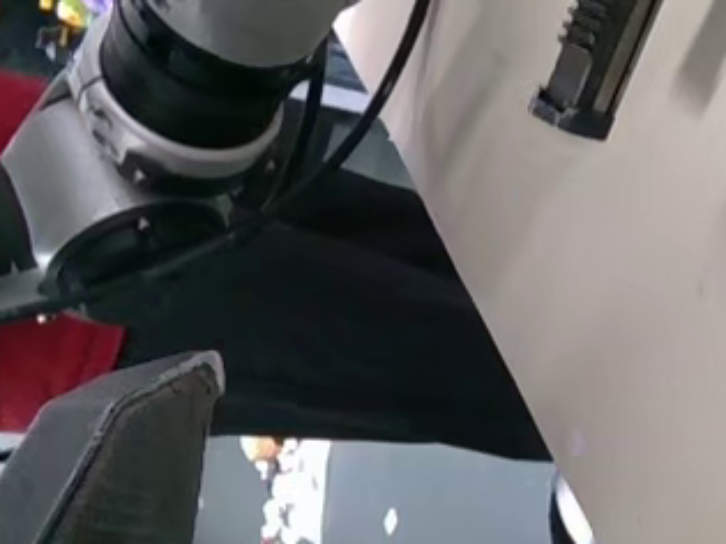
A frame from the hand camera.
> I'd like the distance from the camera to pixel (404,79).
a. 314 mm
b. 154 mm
a
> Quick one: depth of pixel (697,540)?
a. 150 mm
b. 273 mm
a
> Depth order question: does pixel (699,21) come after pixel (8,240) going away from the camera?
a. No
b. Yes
a
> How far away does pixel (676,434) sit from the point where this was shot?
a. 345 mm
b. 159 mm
b
